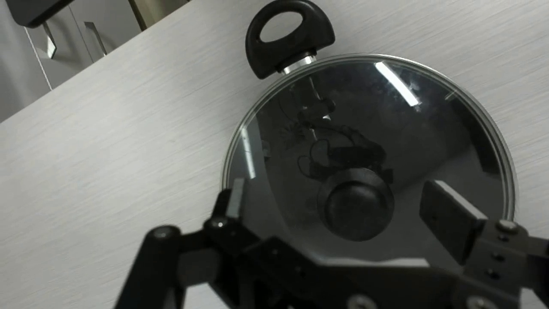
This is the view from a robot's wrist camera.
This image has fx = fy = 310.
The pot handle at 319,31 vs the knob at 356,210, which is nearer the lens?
The knob is closest.
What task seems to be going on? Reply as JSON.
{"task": "reaching for the knob of a pot lid"}
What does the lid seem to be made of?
It seems to be made of glass with a metal rim.
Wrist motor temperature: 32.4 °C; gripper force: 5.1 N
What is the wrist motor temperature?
32.4 °C
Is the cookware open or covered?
It is covered.
